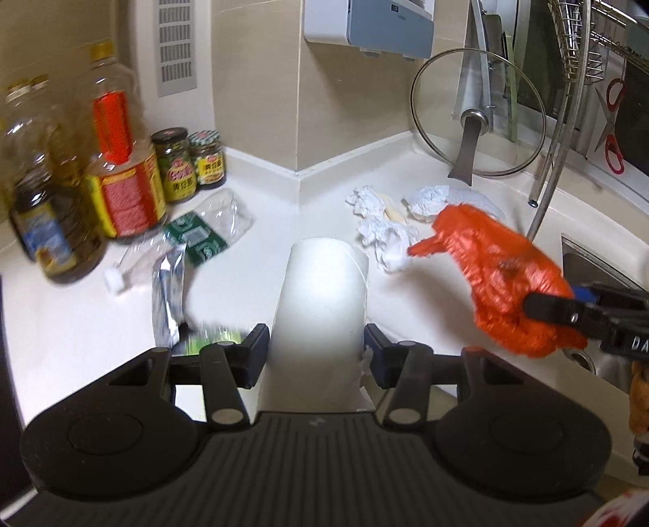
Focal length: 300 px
Q: What is the depth value of the paper cup at 321,300?
A: Looks like 15 cm.
Q: Can you tell me whether point 189,348 or the counter at 102,332 is closer to the camera?
A: It's point 189,348.
Q: Estimate depth: point 280,334.
A: It's about 14 cm away.
Q: What's the camera-distance offset of point 555,387 beyond point 199,500?
A: By about 20 cm.
Q: Give the depth of point 158,328 relative to the camera.
A: 27 cm.
Q: Estimate how far from the lens point 192,221 is.
A: 40 cm from the camera.
